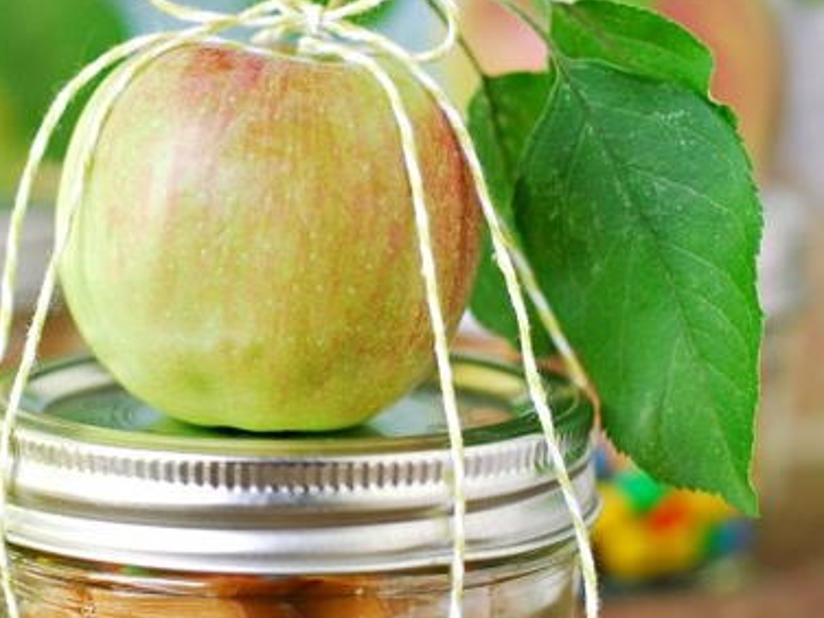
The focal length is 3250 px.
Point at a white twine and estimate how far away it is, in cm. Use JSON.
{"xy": [505, 250], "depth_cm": 40.8}
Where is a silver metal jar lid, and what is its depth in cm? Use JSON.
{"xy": [272, 481], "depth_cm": 40.6}
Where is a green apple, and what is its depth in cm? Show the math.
Location: (261, 239)
Opposite edges: (60, 200), (472, 279)
Size in the image = sqrt((472 - 60)^2 + (279 - 200)^2) = 420 px
True size: about 5.2 cm
Distance from the camera = focal length * true size / size in the image = 3250 * 5.2 / 420 = 40.2 cm
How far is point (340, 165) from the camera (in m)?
0.401
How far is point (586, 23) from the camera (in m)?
0.424
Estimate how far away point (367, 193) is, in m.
0.402
